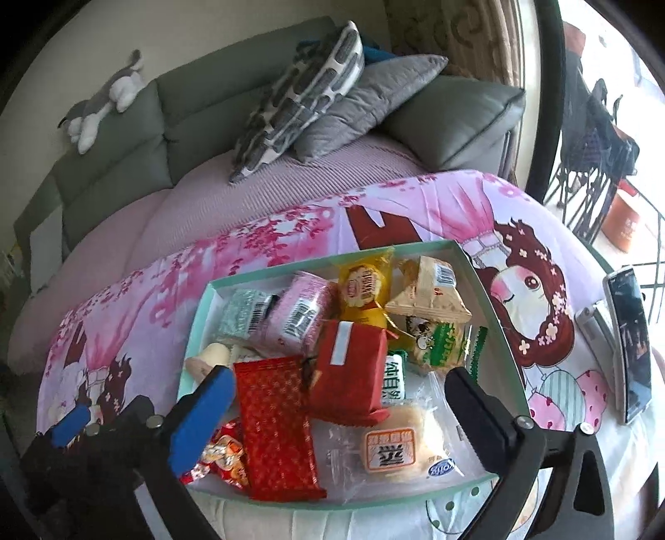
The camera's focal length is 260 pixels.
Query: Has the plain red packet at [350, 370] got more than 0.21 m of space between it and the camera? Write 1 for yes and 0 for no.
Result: 0
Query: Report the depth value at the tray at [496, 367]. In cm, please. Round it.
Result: Close to 18 cm.
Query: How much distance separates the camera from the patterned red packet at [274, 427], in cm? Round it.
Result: About 17 cm.
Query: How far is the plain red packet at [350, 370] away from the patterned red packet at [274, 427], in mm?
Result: I'd say 83 mm.
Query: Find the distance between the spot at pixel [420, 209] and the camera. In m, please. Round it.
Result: Its depth is about 0.35 m.
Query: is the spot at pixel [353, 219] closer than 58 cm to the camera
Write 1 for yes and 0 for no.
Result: 1
